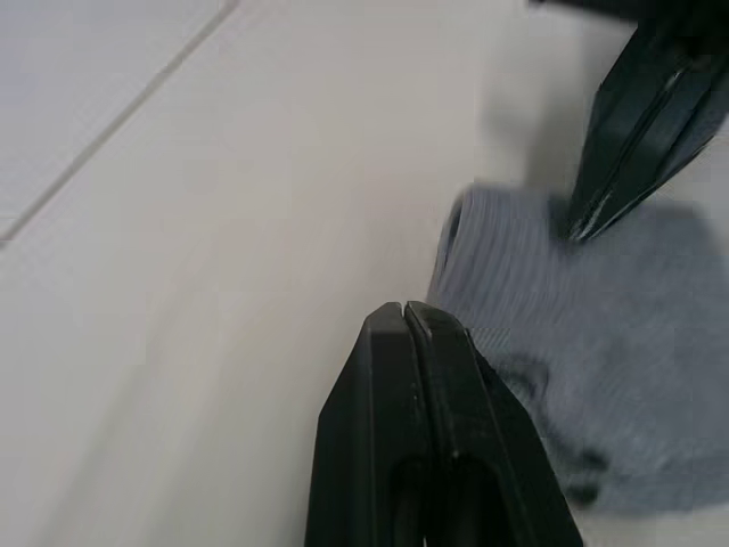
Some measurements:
<question>What's the distance from my viewpoint to pixel (515, 245)?</question>
<answer>12.1 centimetres.</answer>
<question>Would you say pixel (398, 408) sits under 3 centimetres away from the camera? Return a boolean.</question>
<answer>False</answer>
<question>Distance from camera to pixel (714, 316): does it exceed 5.8 centimetres? Return a boolean.</question>
<answer>True</answer>
<question>If I'm looking through this camera, how far away is pixel (516, 361)?</question>
<answer>11.0 centimetres.</answer>
<question>In this picture, how far from the camera is pixel (107, 143)?</question>
<answer>22.5 centimetres.</answer>
<question>What's the distance from my viewpoint to pixel (491, 310)?</question>
<answer>11.7 centimetres.</answer>
<question>Depth reading at pixel (704, 91)?</question>
<answer>11.2 centimetres.</answer>
